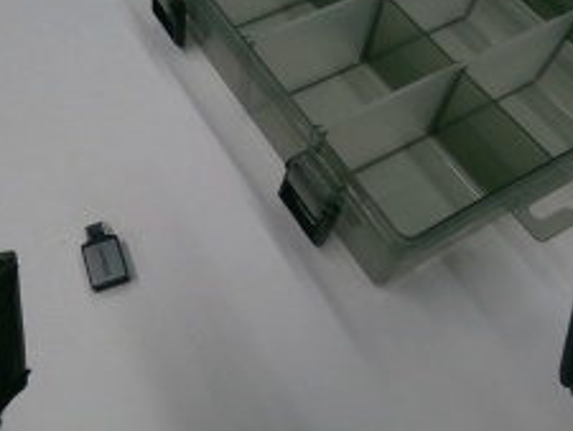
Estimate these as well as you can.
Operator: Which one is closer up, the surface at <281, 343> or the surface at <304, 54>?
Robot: The surface at <281, 343>
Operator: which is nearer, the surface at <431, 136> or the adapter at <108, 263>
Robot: The adapter at <108, 263>
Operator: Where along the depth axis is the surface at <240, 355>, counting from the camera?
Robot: 19.4 centimeters
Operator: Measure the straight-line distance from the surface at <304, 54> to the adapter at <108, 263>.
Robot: 11.7 centimeters
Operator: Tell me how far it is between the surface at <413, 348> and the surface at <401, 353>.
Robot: 0.5 centimeters
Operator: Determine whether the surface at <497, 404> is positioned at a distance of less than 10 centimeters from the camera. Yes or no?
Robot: No
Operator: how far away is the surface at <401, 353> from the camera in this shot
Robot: 19.9 centimeters
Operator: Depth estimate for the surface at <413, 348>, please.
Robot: 20.1 centimeters
